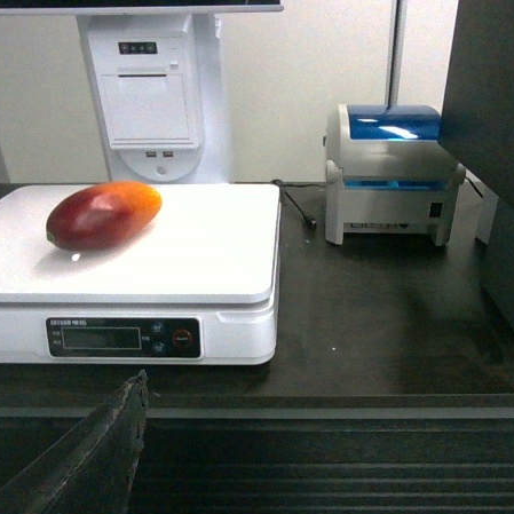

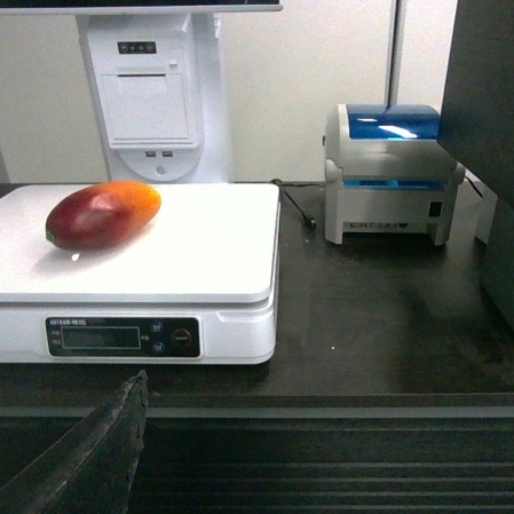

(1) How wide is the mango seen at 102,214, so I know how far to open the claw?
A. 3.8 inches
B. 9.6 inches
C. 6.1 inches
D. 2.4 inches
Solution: D
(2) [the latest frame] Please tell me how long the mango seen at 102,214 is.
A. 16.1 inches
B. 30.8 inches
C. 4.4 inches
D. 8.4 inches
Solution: C
